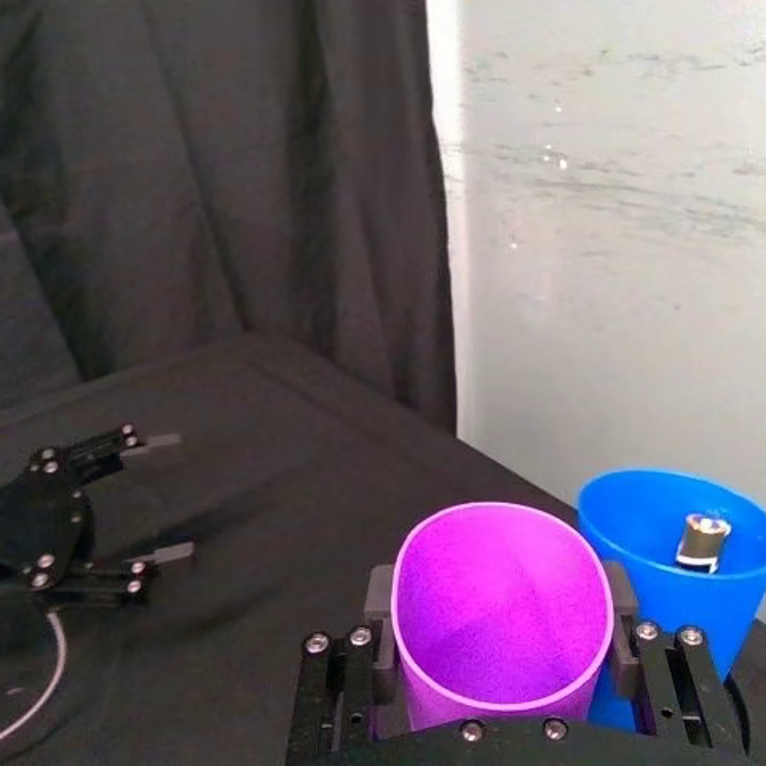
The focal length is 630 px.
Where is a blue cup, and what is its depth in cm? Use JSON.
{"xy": [634, 511], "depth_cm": 22.5}
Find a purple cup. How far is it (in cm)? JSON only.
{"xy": [500, 594], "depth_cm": 17.1}
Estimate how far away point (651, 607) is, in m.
0.178
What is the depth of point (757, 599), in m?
0.180
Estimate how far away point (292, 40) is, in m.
0.714
